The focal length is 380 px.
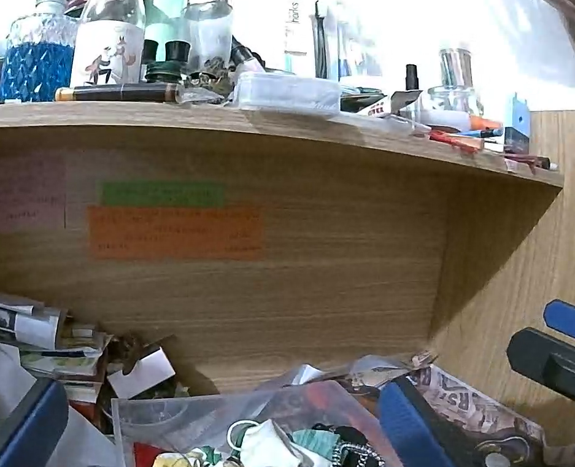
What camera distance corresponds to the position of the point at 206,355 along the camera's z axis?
46.2cm

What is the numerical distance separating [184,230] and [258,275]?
110 mm

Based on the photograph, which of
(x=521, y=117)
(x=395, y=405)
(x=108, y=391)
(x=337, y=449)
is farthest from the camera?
(x=521, y=117)

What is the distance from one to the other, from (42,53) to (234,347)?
0.405m

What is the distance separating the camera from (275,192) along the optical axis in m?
0.462

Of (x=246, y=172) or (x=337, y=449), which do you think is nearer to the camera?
(x=337, y=449)

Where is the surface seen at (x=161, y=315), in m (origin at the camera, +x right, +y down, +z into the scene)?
(-0.153, 0.100, 0.432)

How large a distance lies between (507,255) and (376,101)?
0.319 m

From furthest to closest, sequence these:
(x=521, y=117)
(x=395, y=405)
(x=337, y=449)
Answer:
(x=521, y=117)
(x=337, y=449)
(x=395, y=405)

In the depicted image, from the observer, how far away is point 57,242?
1.220ft

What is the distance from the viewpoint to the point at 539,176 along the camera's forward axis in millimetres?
342

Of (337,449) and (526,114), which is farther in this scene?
(526,114)

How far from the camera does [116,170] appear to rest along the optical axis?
387 mm

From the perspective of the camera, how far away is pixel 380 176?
20.19 inches

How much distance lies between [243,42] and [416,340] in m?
0.523

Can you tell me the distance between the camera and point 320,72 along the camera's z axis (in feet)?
1.365

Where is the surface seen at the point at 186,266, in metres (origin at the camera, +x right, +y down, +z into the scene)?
(-0.119, 0.038, 0.436)

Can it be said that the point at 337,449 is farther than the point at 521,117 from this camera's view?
No

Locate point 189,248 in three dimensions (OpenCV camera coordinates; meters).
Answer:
(-0.115, 0.017, 0.434)

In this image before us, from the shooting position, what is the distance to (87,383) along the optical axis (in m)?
0.313

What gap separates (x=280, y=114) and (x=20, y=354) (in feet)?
0.984

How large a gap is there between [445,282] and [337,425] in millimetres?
299

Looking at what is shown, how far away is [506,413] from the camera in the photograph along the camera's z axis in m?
0.414
